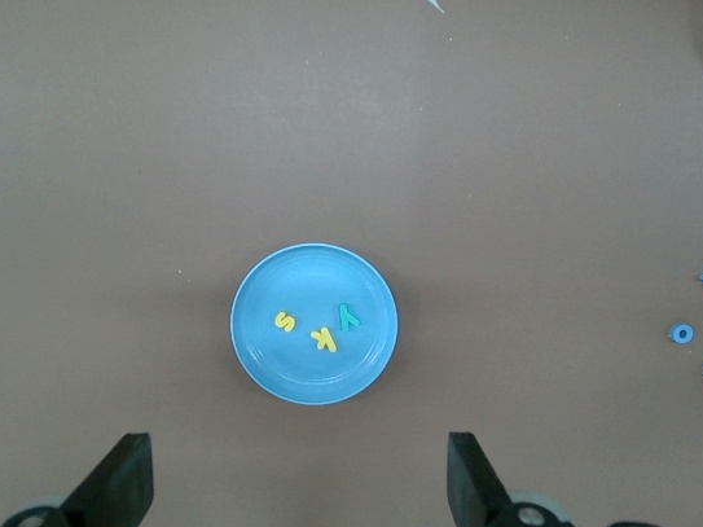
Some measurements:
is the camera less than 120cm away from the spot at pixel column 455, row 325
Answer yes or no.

Yes

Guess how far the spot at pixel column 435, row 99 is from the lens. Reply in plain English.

That's 58.2cm.

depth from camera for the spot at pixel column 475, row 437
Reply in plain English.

Roughly 65.5cm from the viewpoint.

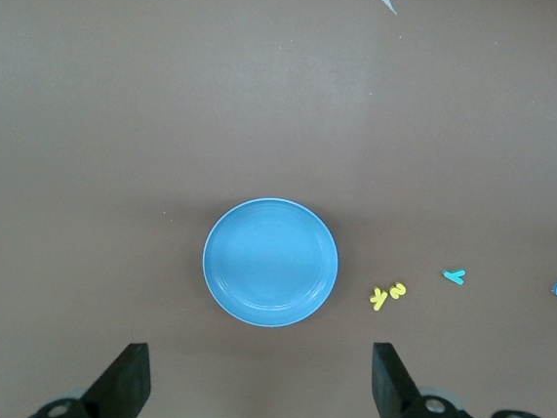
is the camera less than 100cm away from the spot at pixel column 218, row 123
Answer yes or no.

Yes

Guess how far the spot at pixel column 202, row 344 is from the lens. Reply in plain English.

That's 60.6cm.

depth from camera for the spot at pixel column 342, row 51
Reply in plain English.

Roughly 51.8cm from the viewpoint.

